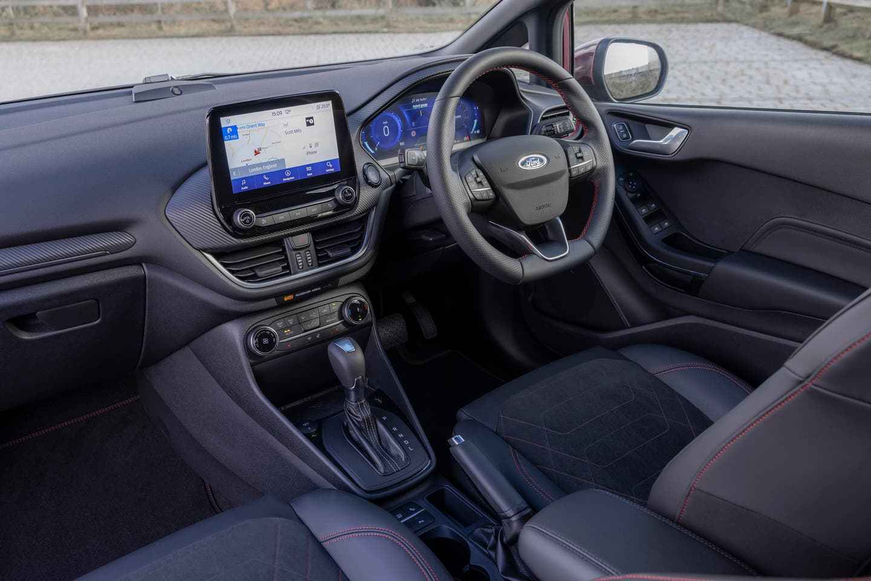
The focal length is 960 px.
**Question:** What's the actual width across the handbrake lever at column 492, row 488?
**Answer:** The span of the handbrake lever at column 492, row 488 from edge to edge is 0.04 m.

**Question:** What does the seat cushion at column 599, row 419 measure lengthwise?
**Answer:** The span of the seat cushion at column 599, row 419 along its longest direction is 0.46 m.

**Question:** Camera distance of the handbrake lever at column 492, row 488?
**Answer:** Relative to the camera, the handbrake lever at column 492, row 488 sits at a depth of 1.36 m.

